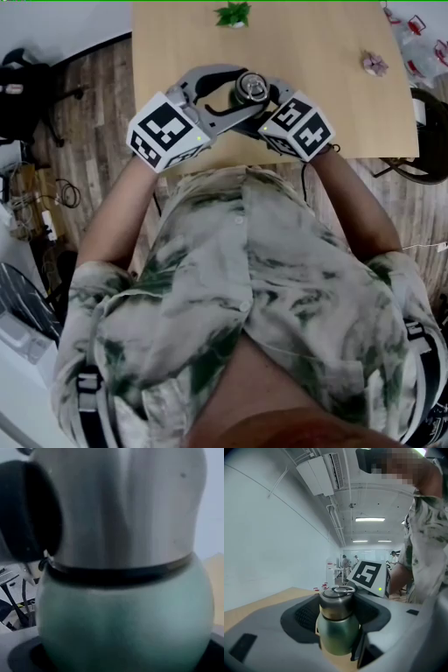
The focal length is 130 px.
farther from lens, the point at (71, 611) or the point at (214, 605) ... The point at (214, 605)
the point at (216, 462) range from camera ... 22.3 inches
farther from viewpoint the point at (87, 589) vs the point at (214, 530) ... The point at (214, 530)
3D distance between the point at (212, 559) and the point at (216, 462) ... 26.2 inches
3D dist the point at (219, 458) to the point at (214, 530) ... 19.9 inches
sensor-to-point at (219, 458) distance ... 21.3 inches
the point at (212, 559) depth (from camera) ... 26.1 inches
